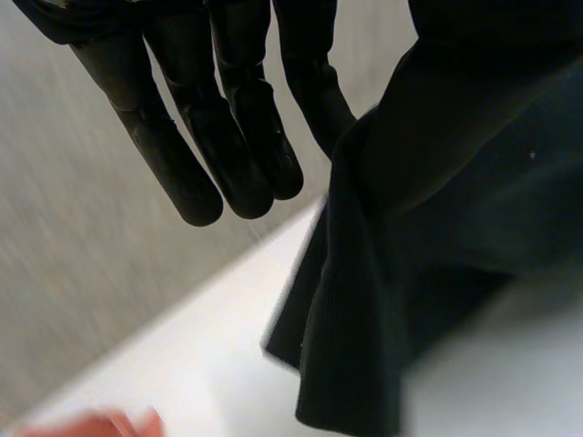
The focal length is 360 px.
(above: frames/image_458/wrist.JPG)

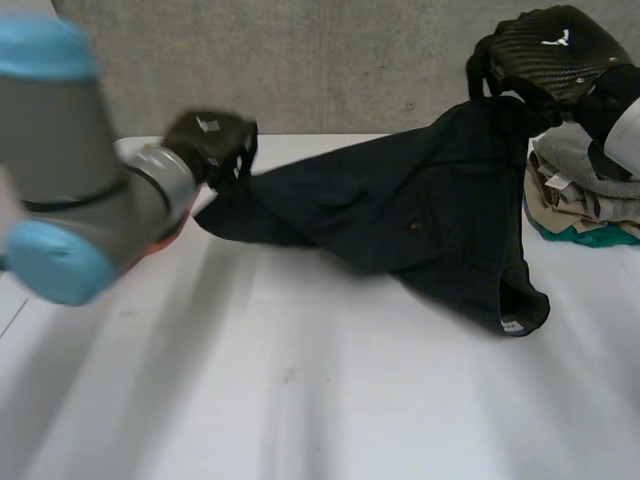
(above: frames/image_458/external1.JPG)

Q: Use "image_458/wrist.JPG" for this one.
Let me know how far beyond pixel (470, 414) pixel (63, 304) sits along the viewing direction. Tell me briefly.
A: Around 28.8 cm, I think.
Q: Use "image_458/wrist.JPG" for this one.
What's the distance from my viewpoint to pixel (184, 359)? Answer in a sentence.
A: It's about 46.8 cm away.
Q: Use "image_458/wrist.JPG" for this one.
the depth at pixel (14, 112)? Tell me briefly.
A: About 47.9 cm from the camera.
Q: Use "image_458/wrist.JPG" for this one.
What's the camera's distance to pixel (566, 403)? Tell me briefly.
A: Roughly 23.6 cm from the viewpoint.
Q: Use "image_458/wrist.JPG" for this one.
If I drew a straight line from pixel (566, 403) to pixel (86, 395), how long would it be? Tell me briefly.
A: roughly 56.7 cm
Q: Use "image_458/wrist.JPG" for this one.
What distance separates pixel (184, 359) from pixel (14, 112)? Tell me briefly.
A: Looks like 40.4 cm.
